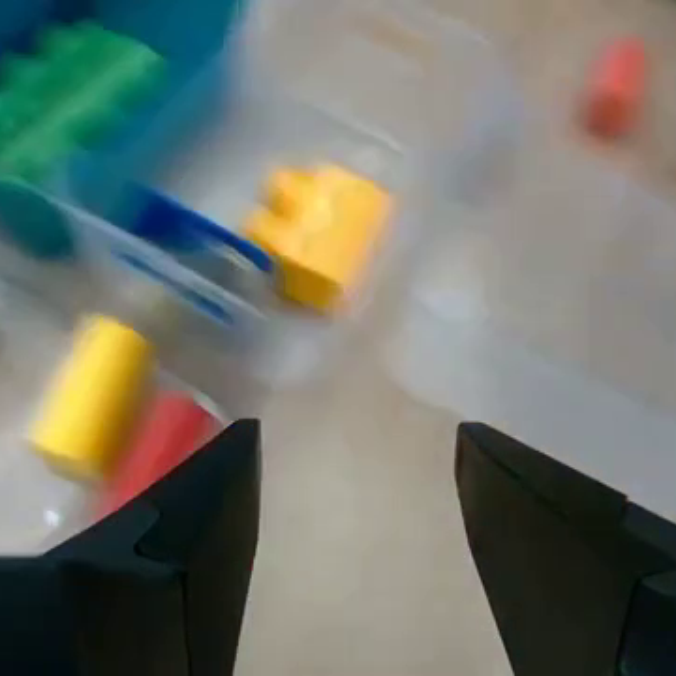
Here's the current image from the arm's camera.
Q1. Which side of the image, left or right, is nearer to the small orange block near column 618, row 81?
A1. right

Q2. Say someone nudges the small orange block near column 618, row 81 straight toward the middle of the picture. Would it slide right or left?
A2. left

